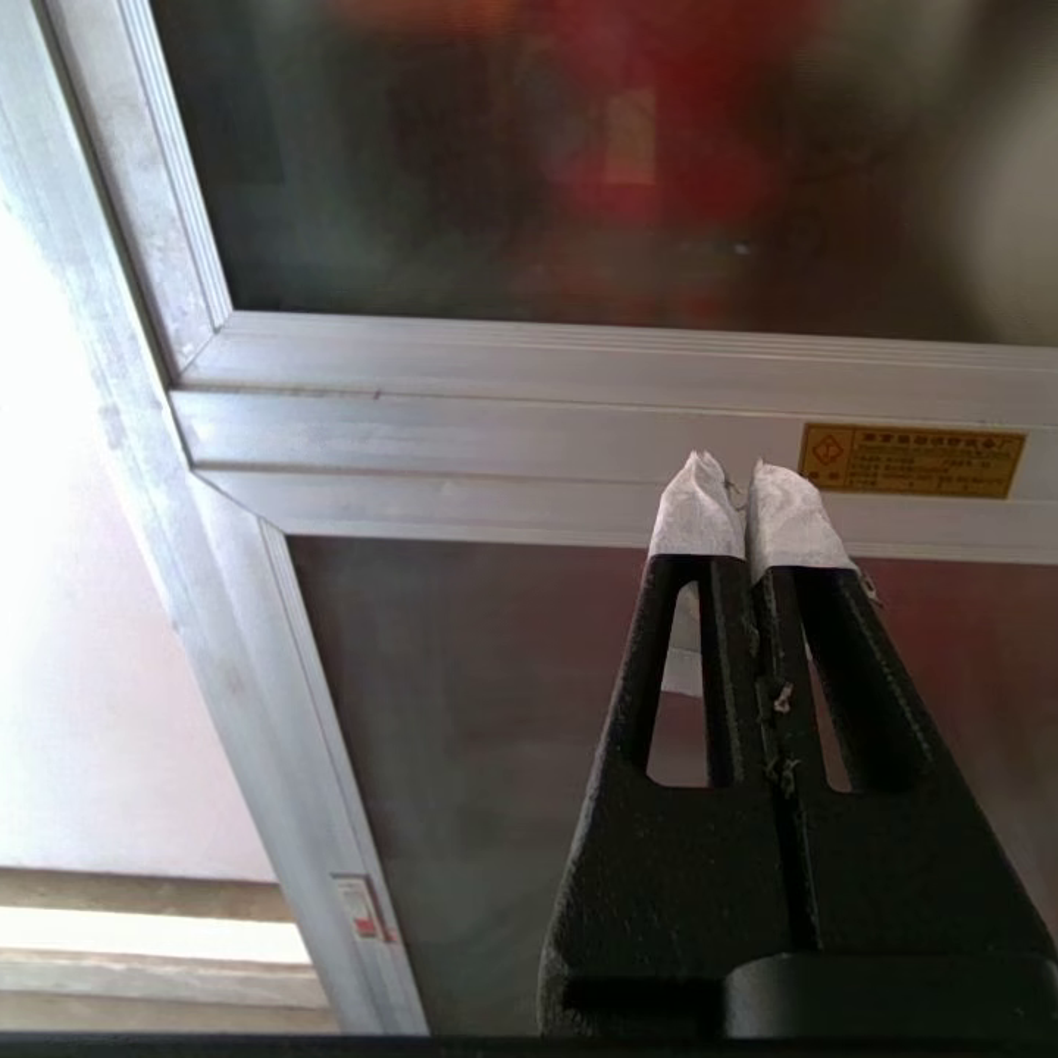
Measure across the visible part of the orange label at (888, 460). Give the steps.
Actual size ≈ 9.1 cm
Edge pixels: (800, 456), (1019, 466)
Size in the image = √((1019 - 800)² + (466 - 456)²) = 219 px
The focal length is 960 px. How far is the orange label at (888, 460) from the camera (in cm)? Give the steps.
Depth = focal length · actual size / size in the image = 960 · 9.1 / 219 = 39.9 cm
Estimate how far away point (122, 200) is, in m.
0.343
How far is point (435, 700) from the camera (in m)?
0.509
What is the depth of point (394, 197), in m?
0.341
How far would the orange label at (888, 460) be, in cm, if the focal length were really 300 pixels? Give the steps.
Depth = focal length · actual size / size in the image = 300 · 9.1 / 219 = 12.5 cm
